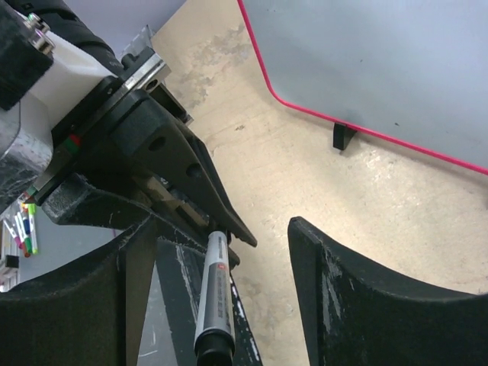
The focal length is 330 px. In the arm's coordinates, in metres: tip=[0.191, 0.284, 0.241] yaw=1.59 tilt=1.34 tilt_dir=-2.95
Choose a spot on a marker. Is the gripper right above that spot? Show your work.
Marker: pixel (214, 347)
Spot straight below the gripper: (222, 246)
Gap right in the image ≈ 0.031 m (as if seen from straight overhead; perspective puts the point's pixel left of the landing spot)
Gap up in the image ≈ -0.042 m
Image right, in the arm's axes = (cos(yaw), sin(yaw)) = (cos(1.59), sin(1.59)) = (-0.019, 1.000)
Image up, in the arm's axes = (-sin(yaw), cos(yaw)) = (-1.000, -0.019)
Move = gap right * image right + gap up * image up = 0.031 * (-0.019, 1.000) + (-0.042) * (-1.000, -0.019) = (0.041, 0.032) m
Target = tip + move = (0.191, 0.284) + (0.041, 0.032) = (0.232, 0.316) m
Distance to move = sqrt(0.041^2 + 0.032^2) = 0.052 m
Lined up (within 0.02 m)? 0.052 >= 0.02, so no
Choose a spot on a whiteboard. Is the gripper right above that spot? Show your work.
Whiteboard: pixel (418, 70)
Spot straight below the gripper: (222, 246)
Gap right in the image ≈ 0.098 m
Gap up in the image ≈ 0.141 m
Image right, in the arm's axes = (cos(yaw), sin(yaw)) = (cos(1.59), sin(1.59)) = (-0.019, 1.000)
Image up, in the arm's axes = (-sin(yaw), cos(yaw)) = (-1.000, -0.019)
Move = gap right * image right + gap up * image up = 0.098 * (-0.019, 1.000) + 0.141 * (-1.000, -0.019) = (-0.143, 0.095) m
Target = tip + move = (0.191, 0.284) + (-0.143, 0.095) = (0.048, 0.379) m
Distance to move = sqrt((-0.143)^2 + 0.095^2) = 0.172 m
Lined up (within 0.02 m)? 0.172 >= 0.02, so no
